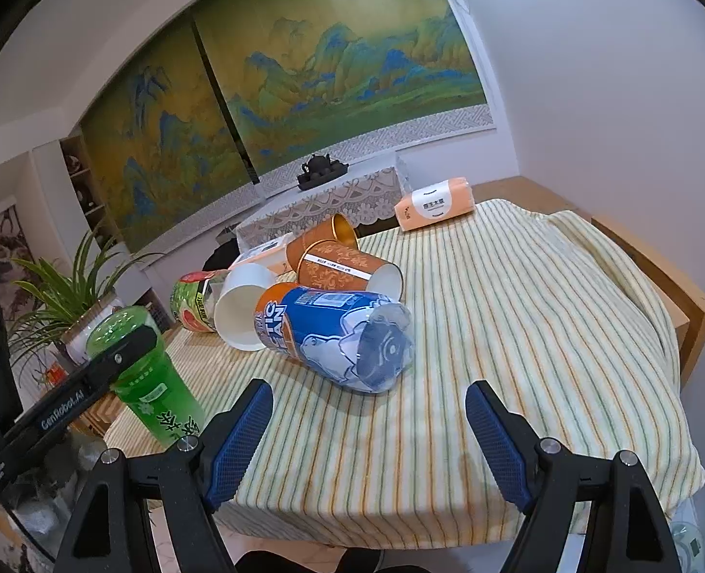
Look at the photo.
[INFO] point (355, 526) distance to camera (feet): 0.4
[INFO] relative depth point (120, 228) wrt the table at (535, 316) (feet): 6.1
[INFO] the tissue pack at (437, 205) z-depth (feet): 1.3
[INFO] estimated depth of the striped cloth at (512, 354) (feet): 0.6
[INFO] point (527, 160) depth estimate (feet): 4.4
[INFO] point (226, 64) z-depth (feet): 4.5
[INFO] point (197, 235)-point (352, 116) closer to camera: point (352, 116)
